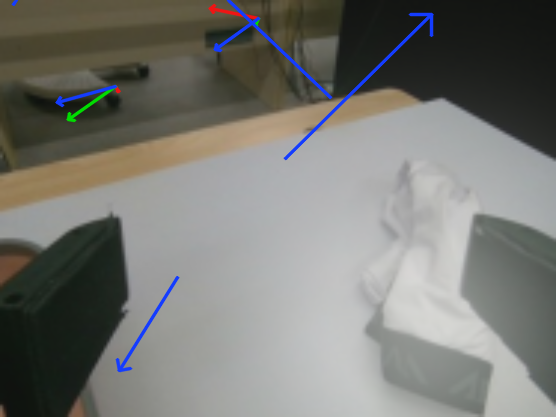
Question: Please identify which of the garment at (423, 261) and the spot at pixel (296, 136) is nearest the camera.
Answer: The garment at (423, 261).

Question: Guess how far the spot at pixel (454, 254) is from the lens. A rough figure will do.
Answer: 0.30 meters.

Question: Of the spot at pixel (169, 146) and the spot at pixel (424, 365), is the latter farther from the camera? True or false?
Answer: False.

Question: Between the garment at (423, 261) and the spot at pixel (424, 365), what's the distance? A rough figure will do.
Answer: 0.08 meters.

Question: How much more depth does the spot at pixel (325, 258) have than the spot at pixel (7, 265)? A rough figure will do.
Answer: 0.14 meters.

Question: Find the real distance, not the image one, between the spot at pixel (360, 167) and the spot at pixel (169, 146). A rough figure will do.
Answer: 0.26 meters.

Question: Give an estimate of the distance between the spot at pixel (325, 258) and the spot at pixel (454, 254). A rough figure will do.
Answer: 0.11 meters.

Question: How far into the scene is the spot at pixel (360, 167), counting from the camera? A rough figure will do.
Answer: 0.49 meters.

